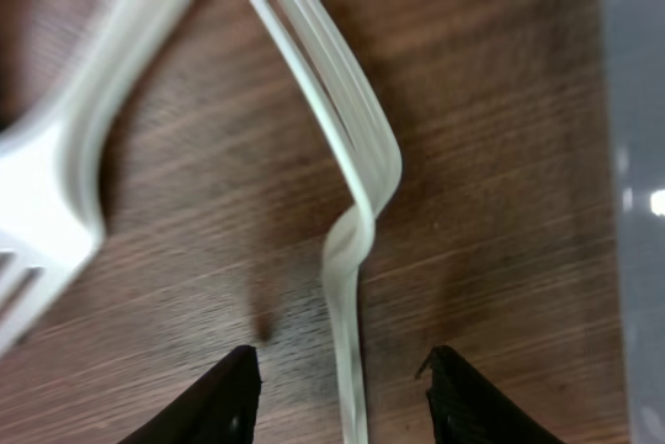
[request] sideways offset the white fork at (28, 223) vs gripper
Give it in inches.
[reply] 2.7 left
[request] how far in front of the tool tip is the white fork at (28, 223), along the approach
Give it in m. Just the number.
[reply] 0.007
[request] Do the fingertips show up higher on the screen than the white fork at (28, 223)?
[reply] no
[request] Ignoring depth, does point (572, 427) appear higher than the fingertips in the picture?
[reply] no
